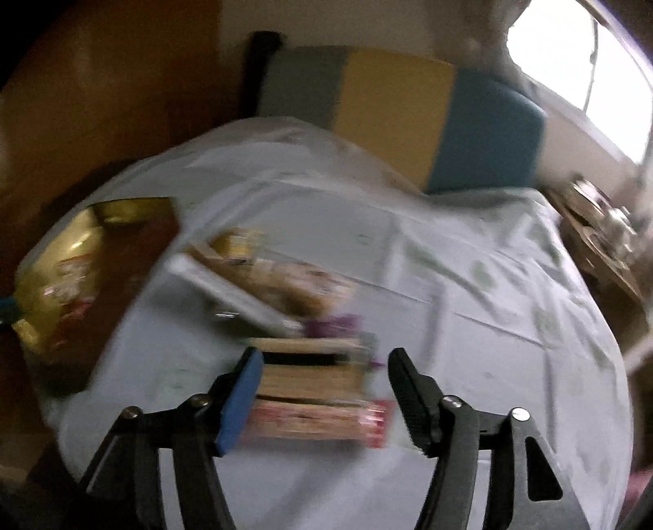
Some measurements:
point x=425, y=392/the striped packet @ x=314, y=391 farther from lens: the striped packet @ x=314, y=391
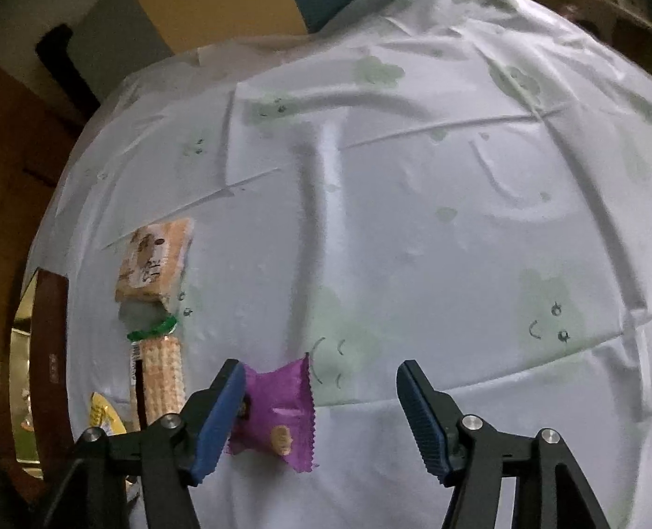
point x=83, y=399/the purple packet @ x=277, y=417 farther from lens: point x=83, y=399
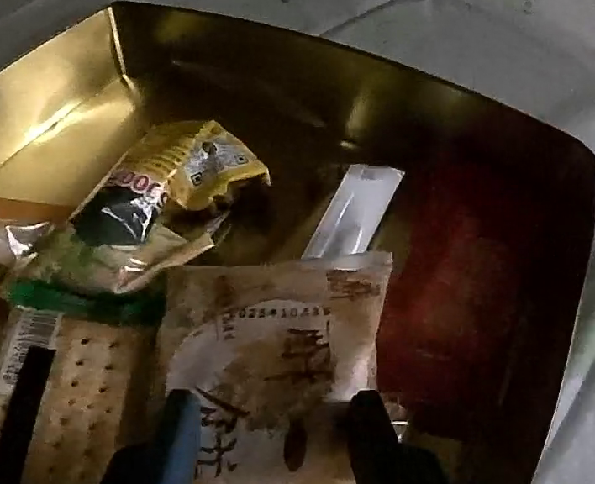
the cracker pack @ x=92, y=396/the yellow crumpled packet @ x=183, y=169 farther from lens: the yellow crumpled packet
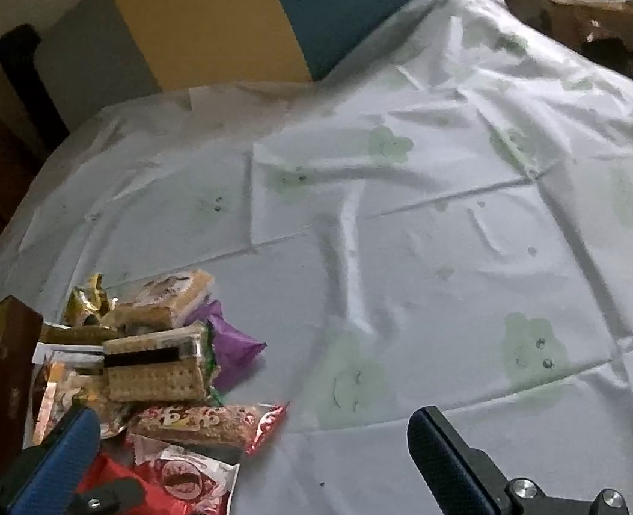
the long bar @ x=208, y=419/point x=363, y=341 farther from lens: point x=363, y=341
